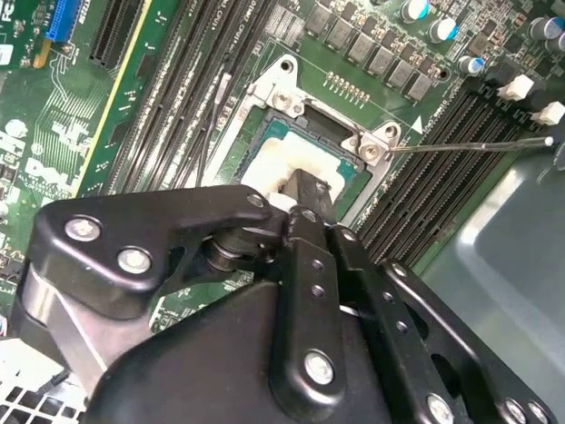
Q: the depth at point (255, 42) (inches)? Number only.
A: 5.9
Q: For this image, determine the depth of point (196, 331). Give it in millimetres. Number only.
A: 65
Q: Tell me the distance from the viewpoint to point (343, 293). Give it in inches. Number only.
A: 4.1
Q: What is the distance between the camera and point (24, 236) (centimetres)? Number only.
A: 18.4
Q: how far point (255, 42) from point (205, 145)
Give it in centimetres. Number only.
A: 5.0
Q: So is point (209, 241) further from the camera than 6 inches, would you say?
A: no
